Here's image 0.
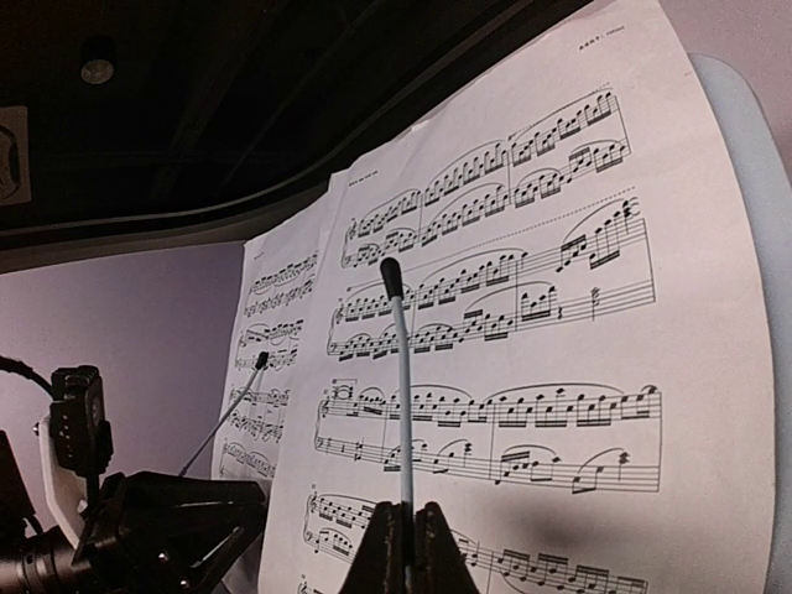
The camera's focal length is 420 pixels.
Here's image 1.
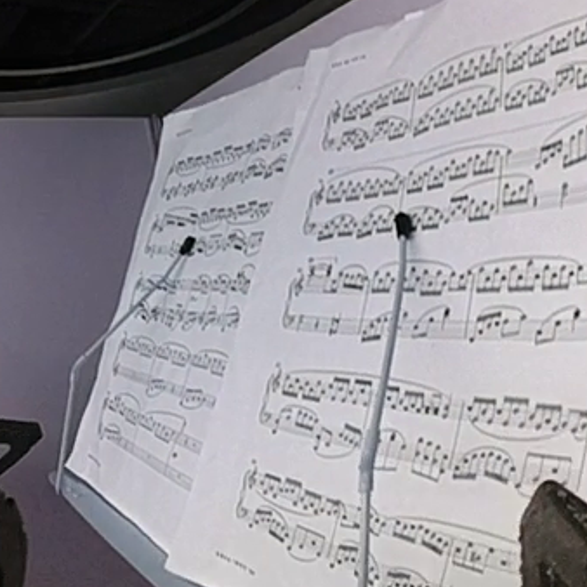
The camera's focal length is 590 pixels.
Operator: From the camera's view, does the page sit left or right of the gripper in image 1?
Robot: Right
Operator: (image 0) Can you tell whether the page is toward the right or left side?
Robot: Right
